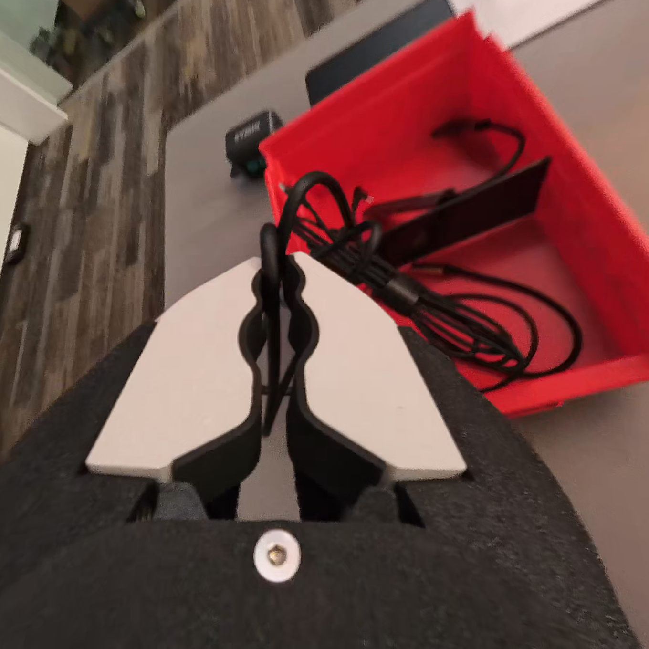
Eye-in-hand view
In the depth comparison of pixel <75, 27> and pixel <207, 126>, the closer one is pixel <207, 126>.
The camera sees pixel <259, 68> at a depth of 167.9cm.
The straight-line distance between pixel <197, 631> and pixel <207, 126> is 66.3cm.
Of the two, pixel <71, 368> and pixel <245, 273>, the farther is pixel <71, 368>.
Pixel <168, 560> has a depth from the camera of 5.0cm.
